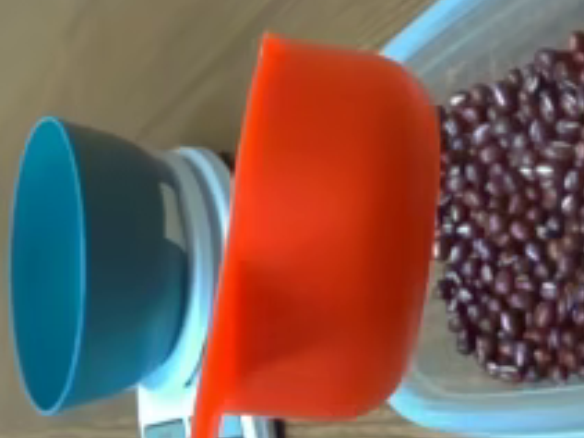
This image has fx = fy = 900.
> Is the surface at (12, 137) further away from the camera than the surface at (480, 264)? Reply YES or NO.
YES
> Is the surface at (195, 322) further away from the camera than the surface at (9, 6)? Reply YES or NO.
NO
> Is the surface at (156, 370) further away from the camera than the surface at (549, 48)? Reply YES or NO.
YES
> How far away from the viewer does the surface at (40, 134) sit? Reply in plain English.
Its depth is about 52.5 cm.
> Measure the straight-line distance from the surface at (9, 6) to the surface at (40, 134). Reply in plain English.
roughly 33.1 cm
